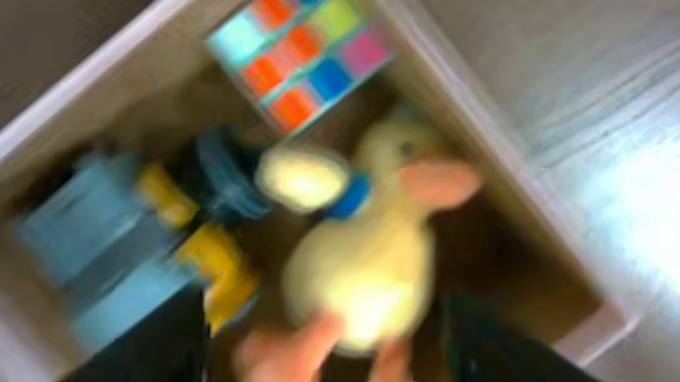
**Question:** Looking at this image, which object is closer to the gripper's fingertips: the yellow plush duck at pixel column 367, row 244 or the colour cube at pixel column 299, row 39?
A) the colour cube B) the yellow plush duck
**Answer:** B) the yellow plush duck

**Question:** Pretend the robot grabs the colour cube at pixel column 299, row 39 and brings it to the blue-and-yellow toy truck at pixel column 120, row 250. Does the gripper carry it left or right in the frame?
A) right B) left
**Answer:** B) left

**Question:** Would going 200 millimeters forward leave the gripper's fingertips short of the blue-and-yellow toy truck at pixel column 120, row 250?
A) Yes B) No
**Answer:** B) No

